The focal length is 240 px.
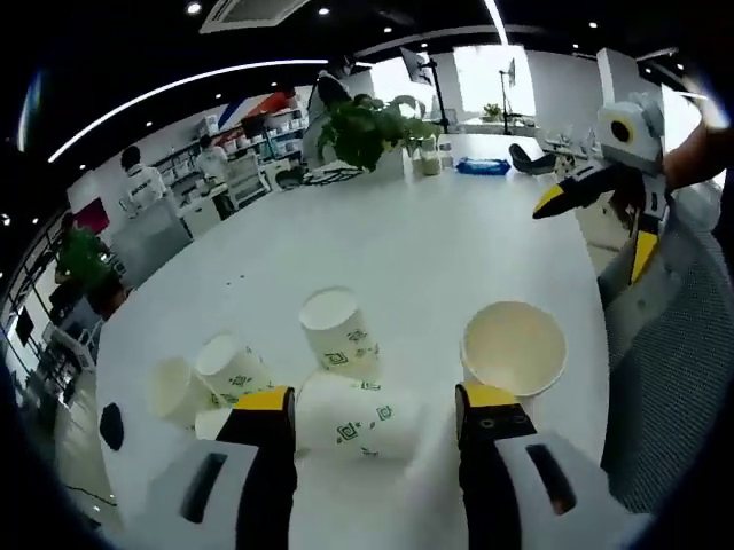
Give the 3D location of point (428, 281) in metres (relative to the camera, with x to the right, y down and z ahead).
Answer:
(0.075, 0.009, 0.326)

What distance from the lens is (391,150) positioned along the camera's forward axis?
698 millimetres

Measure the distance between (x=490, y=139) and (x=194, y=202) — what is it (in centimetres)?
304.9

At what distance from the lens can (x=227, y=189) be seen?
2.331 meters

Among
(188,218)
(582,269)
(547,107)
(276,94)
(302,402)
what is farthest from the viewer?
(276,94)

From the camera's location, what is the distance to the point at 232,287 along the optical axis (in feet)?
1.415

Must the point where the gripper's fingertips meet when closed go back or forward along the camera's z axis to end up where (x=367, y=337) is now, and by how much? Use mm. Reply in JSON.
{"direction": "forward", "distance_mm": 82}

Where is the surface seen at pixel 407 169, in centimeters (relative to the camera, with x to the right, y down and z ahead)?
(13.0, -39.8, 85.0)

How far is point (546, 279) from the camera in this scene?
27.2 cm

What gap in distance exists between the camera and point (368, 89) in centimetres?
479.2

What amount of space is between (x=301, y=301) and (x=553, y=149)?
4.899 m

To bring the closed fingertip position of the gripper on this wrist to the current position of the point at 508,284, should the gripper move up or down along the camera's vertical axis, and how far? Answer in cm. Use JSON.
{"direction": "up", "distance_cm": 3.7}

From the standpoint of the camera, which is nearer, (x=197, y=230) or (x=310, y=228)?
(x=310, y=228)

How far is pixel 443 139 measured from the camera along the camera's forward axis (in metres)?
1.445

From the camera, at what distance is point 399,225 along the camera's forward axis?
0.476 metres

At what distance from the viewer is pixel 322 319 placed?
0.188 meters

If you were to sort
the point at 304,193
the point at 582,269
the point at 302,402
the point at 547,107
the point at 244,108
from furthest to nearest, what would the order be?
the point at 244,108
the point at 547,107
the point at 304,193
the point at 582,269
the point at 302,402

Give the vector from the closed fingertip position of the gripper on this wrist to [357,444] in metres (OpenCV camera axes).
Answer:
(-0.008, 0.062, 0.008)

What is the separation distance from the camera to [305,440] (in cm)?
13.7

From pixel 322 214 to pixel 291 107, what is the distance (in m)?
6.142

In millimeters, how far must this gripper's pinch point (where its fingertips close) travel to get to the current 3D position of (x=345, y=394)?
46

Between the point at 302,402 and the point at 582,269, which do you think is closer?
the point at 302,402

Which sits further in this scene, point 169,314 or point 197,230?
point 197,230

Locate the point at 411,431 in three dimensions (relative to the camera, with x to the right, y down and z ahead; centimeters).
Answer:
(2.5, 10.1, 13.2)

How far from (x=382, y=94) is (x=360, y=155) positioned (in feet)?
18.597

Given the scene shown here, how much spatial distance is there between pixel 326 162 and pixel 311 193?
622 mm

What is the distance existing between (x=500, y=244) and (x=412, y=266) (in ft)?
0.506
